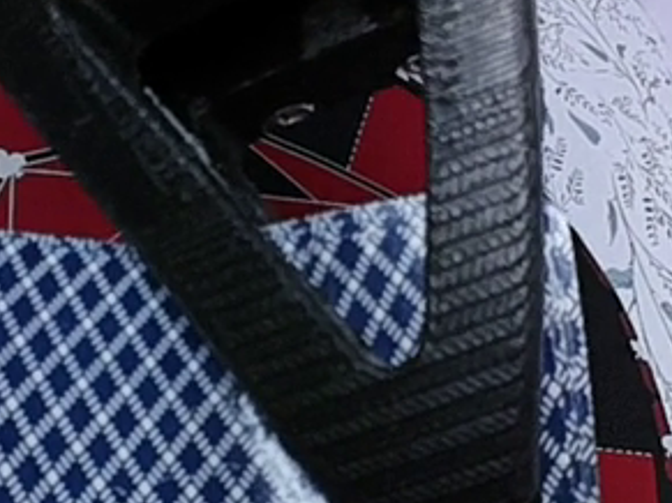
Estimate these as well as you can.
**Question:** Which has the larger depth value, point (412, 314) or point (668, 93)?
**Answer:** Point (668, 93)

**Question:** By how much does the camera's distance to point (386, 68) exceed its distance to point (555, 370), in inches? Spell it out.
**Answer:** One inch

**Question:** How far does the camera sit from point (77, 363), in inches? Spell it out.
**Answer:** Three inches

**Question:** I'd like to know the distance between point (668, 93) and point (412, 314). Use inches. Spell it out.
**Answer:** Twenty-six inches

